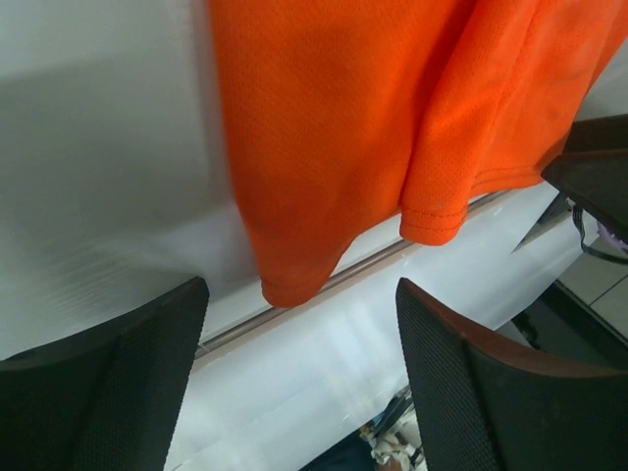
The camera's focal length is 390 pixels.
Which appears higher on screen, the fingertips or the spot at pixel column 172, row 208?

the spot at pixel column 172, row 208

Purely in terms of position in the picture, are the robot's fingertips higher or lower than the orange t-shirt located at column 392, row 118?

lower

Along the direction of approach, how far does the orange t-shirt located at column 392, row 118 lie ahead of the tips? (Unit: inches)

1.3

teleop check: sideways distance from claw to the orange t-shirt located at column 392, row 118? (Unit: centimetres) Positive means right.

+3.2

